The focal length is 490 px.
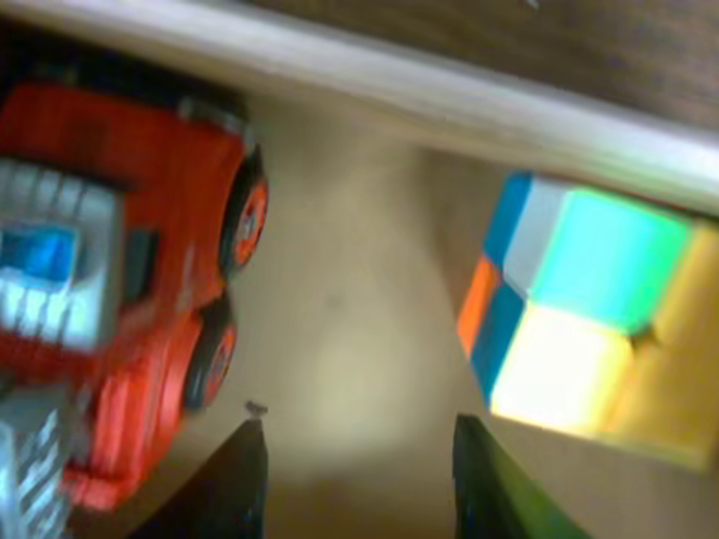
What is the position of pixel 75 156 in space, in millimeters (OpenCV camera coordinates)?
(-54, -22, 91)

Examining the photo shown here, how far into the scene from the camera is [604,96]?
138 mm

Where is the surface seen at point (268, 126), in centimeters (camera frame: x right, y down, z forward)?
(-2.7, -4.2, 14.3)

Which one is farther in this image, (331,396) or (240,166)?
(331,396)

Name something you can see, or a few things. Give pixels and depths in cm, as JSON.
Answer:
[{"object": "multicolour cube", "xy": [590, 330], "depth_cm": 10.1}]

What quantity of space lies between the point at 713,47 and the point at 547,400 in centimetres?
10.9

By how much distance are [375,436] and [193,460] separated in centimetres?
6.6

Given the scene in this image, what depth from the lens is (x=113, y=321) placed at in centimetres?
8.9

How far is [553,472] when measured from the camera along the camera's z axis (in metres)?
0.17

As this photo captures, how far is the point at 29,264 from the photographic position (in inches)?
3.18

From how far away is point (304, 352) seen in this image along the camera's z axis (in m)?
0.16

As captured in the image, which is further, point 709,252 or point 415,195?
point 415,195

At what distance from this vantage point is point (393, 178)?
0.14m

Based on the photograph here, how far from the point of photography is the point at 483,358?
0.12 meters

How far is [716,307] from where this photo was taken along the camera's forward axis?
3.88 inches

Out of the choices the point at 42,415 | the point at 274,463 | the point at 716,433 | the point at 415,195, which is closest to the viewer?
the point at 42,415

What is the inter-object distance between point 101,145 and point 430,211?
9.0cm

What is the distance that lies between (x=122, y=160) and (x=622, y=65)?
13.2 cm
